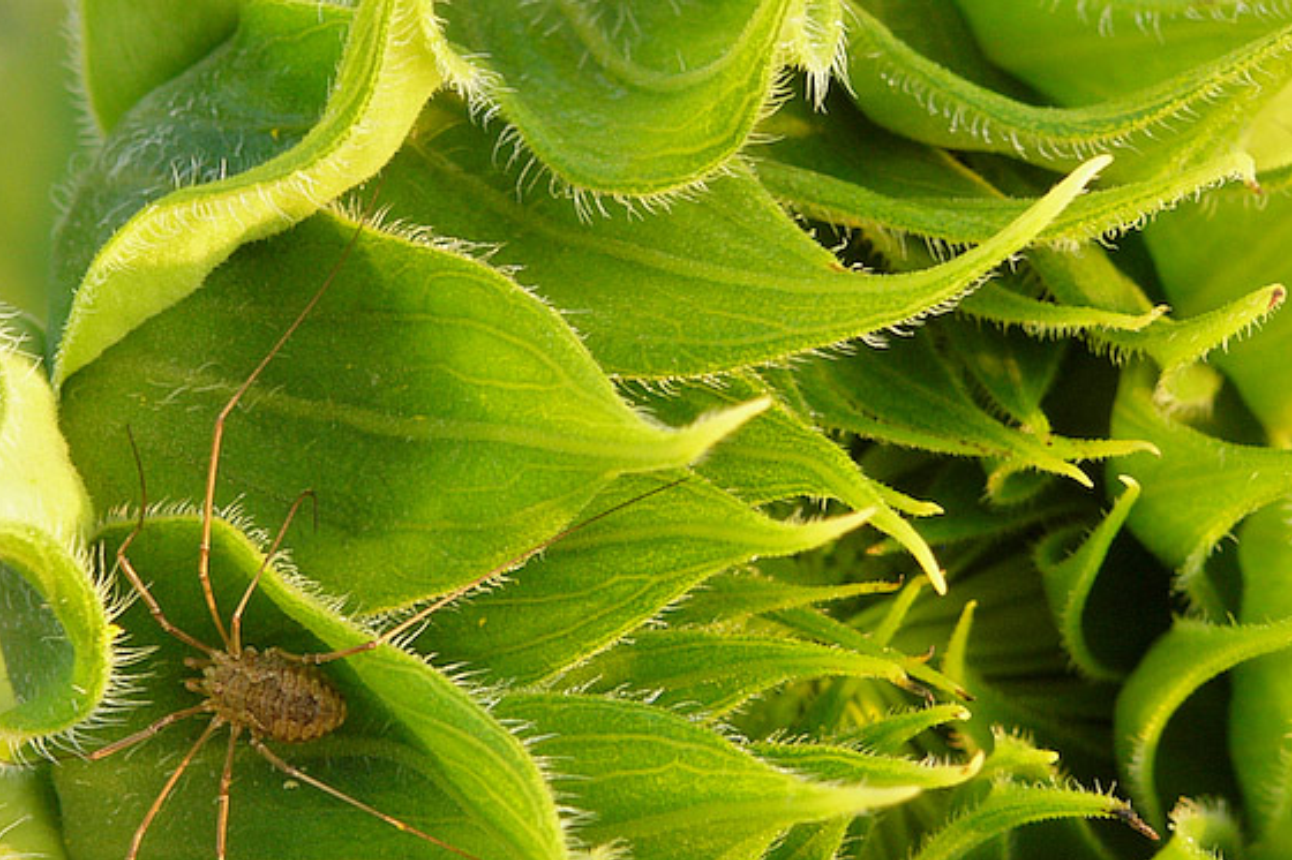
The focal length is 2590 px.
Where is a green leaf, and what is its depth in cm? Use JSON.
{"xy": [681, 263], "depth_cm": 11.3}
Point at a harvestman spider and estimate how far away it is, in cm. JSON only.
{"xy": [261, 683], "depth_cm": 10.3}
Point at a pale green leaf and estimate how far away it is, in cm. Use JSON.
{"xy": [1, 522], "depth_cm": 9.9}
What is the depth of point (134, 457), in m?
0.111
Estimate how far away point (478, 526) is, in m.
0.109
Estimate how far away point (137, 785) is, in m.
0.113
